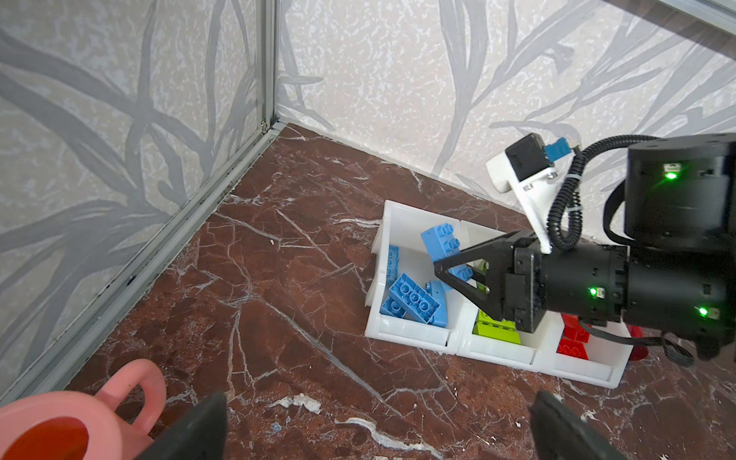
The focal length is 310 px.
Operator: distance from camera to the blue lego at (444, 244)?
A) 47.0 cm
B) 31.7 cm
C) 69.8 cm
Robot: B
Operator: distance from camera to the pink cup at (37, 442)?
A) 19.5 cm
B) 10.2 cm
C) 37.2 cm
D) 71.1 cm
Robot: A
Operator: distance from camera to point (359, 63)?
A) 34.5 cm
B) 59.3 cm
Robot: B
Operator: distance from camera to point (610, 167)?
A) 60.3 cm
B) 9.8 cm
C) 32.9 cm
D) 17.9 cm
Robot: A
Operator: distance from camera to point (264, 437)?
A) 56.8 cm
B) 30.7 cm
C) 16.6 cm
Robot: B
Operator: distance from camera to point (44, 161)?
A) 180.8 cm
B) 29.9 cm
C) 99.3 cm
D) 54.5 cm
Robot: B
